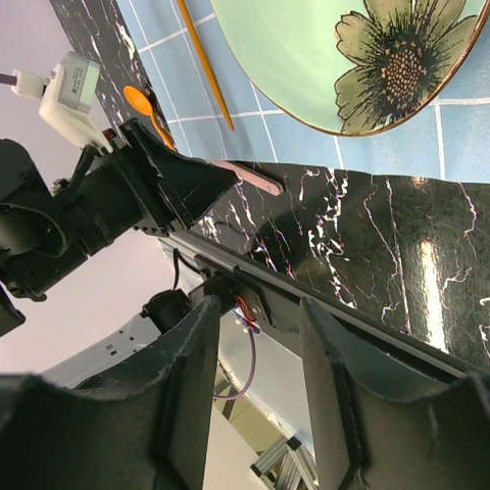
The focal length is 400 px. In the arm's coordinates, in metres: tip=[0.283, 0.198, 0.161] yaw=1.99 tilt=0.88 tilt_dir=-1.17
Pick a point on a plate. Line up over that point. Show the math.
Plate: at (351, 66)
Going straight down, the gripper lands at: (476, 147)
Gap right in the image ≈ -0.082 m
Gap up in the image ≈ 0.018 m
Image right, in the arm's axes = (cos(yaw), sin(yaw)) = (cos(1.99), sin(1.99)) = (-0.407, 0.913)
Image up, in the arm's axes = (-sin(yaw), cos(yaw)) = (-0.913, -0.407)
Move = gap right × image right + gap up × image up = -0.082 × (-0.407, 0.913) + 0.018 × (-0.913, -0.407) = (0.017, -0.082) m
Goal = tip + move = (0.283, 0.198) + (0.017, -0.082) = (0.300, 0.116) m
Distance to move = √(0.017² + (-0.082)²) = 0.084 m
Lined up before moving (within 0.02 m)? 0.084 ≥ 0.02, so no
